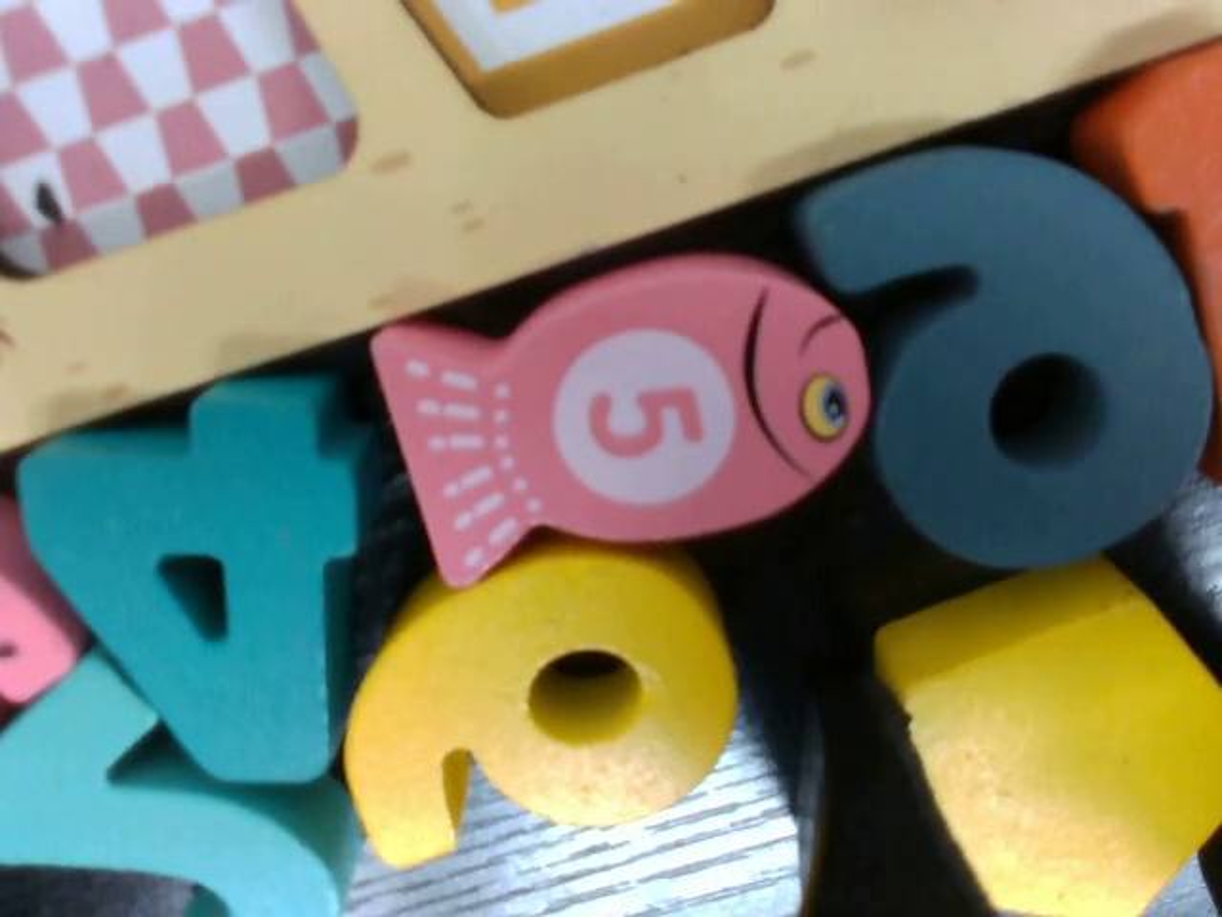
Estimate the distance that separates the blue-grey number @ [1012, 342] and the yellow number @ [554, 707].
Best guess: 0.053 m.
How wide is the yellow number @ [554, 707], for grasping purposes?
0.036 m, roughly.
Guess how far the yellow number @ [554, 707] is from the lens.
The depth is 0.111 m.
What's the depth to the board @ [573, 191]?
0.096 m.
